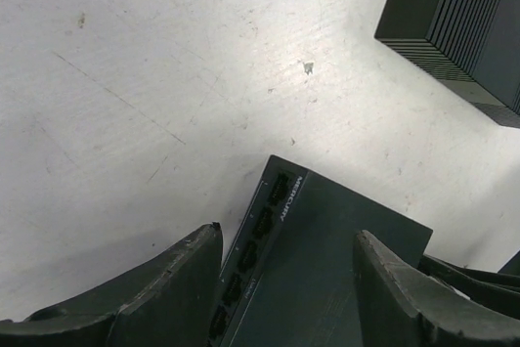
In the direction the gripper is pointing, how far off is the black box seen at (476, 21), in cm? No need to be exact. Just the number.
10
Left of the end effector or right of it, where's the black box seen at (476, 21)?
right
